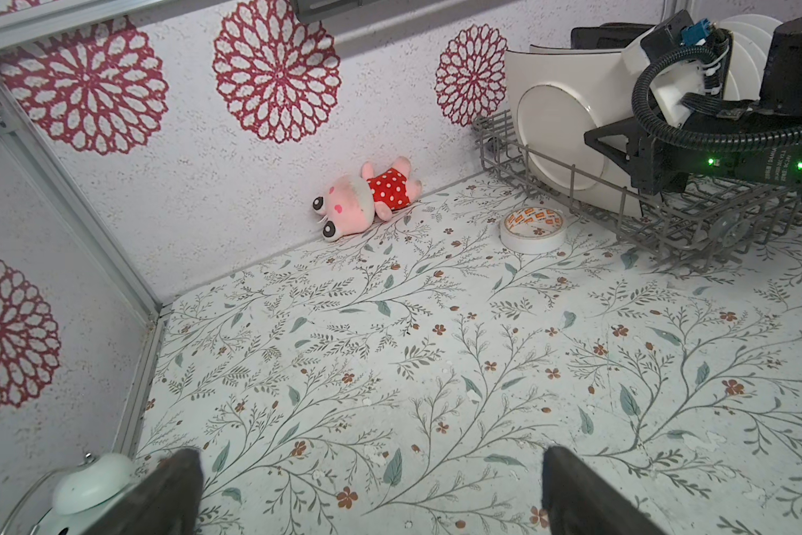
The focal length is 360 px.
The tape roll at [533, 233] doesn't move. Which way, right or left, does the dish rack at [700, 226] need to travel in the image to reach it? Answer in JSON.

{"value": "left"}

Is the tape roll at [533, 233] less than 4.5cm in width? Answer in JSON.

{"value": false}

